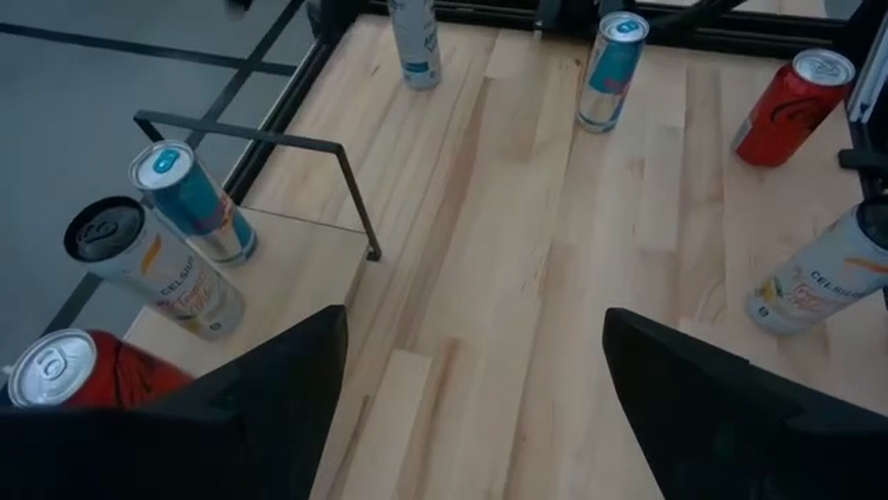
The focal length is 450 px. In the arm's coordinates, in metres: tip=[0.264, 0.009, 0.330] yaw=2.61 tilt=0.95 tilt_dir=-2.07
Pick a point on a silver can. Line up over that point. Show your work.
Silver can: at (121, 243)
Spot straight below the gripper: (478, 495)
Offset right in the image ≈ -0.241 m
Offset up in the image ≈ 0.131 m
Image right, in the arm's axes = (cos(yaw), sin(yaw)) = (cos(2.61), sin(2.61)) = (-0.862, 0.507)
Image up, in the arm's axes = (-sin(yaw), cos(yaw)) = (-0.507, -0.862)
Move = offset right * image right + offset up * image up = -0.241 * (-0.862, 0.507) + 0.131 * (-0.507, -0.862) = (0.141, -0.235) m
New position = tip + move = (0.264, 0.009) + (0.141, -0.235) = (0.405, -0.226) m
Length of the move = sqrt(0.141^2 + (-0.235)^2) = 0.274 m
Lined up before moving (within 0.02 m)? 0.274 >= 0.02, so no
